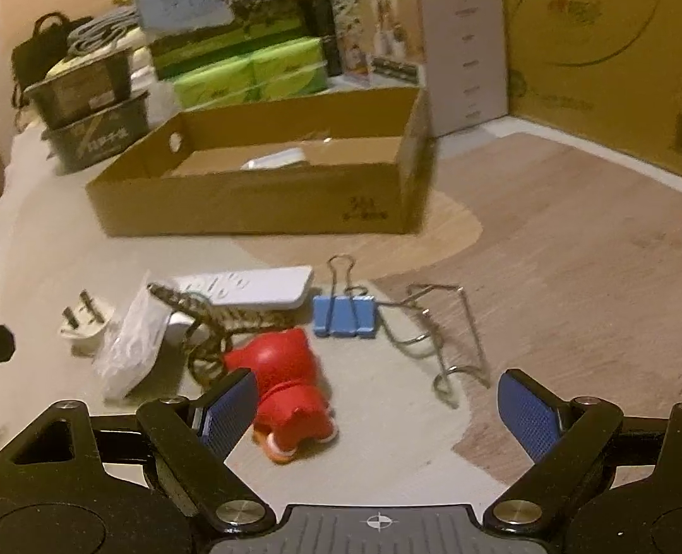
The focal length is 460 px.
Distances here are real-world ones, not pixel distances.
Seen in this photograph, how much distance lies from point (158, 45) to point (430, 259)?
23.82 inches

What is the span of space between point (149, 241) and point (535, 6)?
0.508 m

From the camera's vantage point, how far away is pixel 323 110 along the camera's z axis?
1.831 ft

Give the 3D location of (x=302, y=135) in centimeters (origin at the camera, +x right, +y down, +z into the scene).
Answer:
(-5.2, -18.0, 58.8)

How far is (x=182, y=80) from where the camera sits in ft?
2.185

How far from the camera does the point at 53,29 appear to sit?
1.311 meters

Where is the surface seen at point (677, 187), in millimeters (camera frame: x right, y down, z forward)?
(338, -90, 382)

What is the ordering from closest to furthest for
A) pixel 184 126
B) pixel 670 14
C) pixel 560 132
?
pixel 670 14 → pixel 560 132 → pixel 184 126

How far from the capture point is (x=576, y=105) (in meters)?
0.479

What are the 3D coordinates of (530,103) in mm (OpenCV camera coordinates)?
(241, -224, 544)

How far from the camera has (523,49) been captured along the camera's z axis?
507 millimetres

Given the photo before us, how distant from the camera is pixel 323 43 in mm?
808

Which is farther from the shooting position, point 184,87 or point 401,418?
point 184,87

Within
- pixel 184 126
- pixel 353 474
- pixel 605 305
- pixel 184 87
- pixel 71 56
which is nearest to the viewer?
pixel 353 474

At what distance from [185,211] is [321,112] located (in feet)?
0.745

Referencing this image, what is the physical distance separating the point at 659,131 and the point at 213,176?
1.472ft

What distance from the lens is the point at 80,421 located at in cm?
7.9

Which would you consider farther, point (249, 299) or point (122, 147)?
point (122, 147)

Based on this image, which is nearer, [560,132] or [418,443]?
[418,443]

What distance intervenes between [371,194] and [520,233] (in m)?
0.127

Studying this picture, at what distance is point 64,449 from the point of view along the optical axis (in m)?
0.078

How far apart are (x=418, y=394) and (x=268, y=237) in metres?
0.221

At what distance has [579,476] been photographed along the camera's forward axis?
62mm
